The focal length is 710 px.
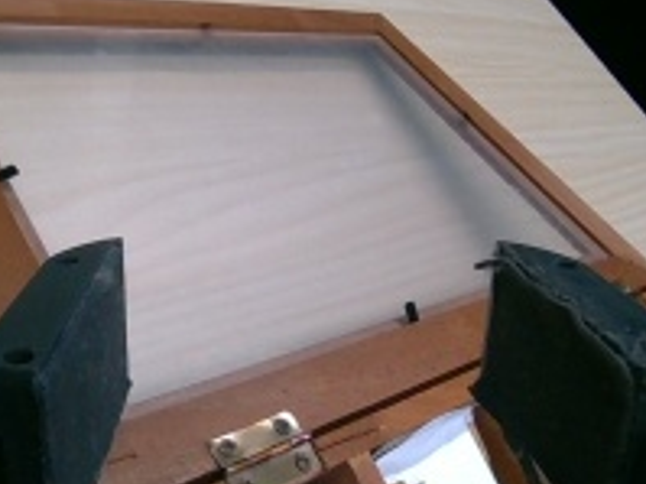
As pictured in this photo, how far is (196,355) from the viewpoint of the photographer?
0.718 ft

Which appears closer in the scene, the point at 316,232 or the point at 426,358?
the point at 426,358

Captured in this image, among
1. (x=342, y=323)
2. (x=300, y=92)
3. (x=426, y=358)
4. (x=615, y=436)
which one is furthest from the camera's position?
(x=300, y=92)

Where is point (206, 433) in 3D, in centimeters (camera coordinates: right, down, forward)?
(-2.6, 4.2, 15.3)

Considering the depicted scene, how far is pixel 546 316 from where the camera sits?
0.281 ft

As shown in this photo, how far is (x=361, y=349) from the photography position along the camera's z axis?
0.637ft

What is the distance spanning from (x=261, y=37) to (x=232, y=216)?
0.107 m

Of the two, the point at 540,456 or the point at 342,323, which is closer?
the point at 540,456

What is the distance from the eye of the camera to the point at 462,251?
32.8cm

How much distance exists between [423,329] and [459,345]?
1.2 cm

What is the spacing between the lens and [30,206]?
8.54 inches

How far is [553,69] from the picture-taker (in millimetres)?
510

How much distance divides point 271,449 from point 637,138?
44.2cm

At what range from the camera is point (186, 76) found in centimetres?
29.6

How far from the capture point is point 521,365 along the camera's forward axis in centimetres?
9.1

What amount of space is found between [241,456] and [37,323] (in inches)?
3.41

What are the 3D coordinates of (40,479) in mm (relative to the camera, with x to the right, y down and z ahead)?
(-29, 24, 68)

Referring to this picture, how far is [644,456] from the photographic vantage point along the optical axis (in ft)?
0.238

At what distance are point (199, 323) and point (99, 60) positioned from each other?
0.119 meters

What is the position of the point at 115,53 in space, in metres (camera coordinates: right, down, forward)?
(-0.084, -0.076, 0.280)

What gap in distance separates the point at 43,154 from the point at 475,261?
0.194m

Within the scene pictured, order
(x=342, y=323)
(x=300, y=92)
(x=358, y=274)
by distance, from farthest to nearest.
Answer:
(x=300, y=92) > (x=358, y=274) > (x=342, y=323)

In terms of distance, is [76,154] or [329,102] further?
[329,102]
